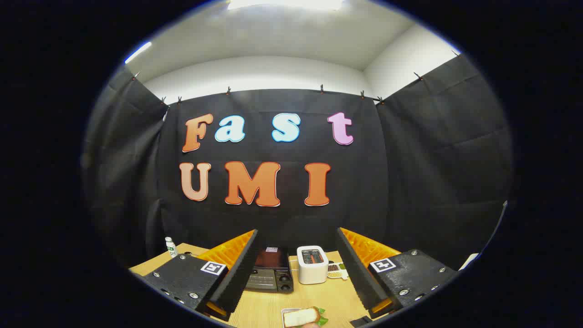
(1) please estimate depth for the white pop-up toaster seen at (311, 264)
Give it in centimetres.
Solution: Looks like 46.4 centimetres.
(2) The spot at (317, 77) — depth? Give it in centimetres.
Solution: About 114.5 centimetres.
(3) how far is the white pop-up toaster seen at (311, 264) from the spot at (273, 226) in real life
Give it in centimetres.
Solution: Estimated: 41.4 centimetres.
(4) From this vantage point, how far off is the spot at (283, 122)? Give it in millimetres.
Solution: Close to 922 millimetres.
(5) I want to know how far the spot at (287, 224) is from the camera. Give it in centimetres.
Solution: Maybe 83.5 centimetres.
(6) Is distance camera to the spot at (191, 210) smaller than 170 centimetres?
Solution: Yep
